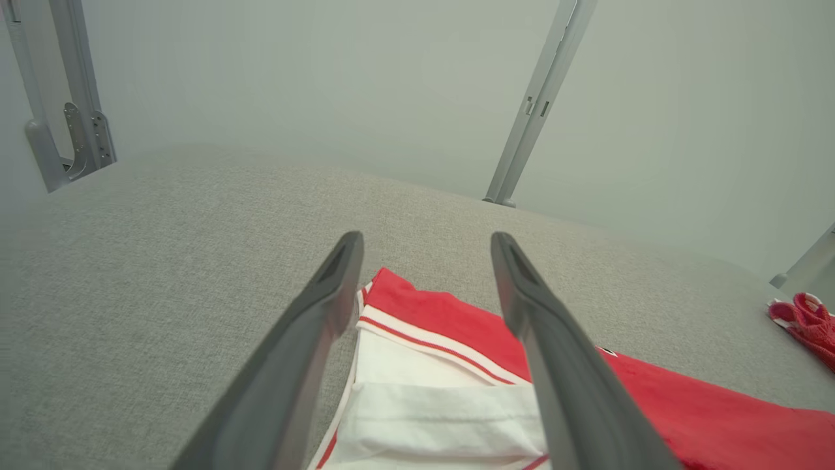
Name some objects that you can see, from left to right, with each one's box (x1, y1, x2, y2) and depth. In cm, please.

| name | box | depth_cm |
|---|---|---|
| red and white shirt | [311, 268, 835, 470] | 21.0 |
| red cloth | [365, 268, 835, 470] | 23.3 |

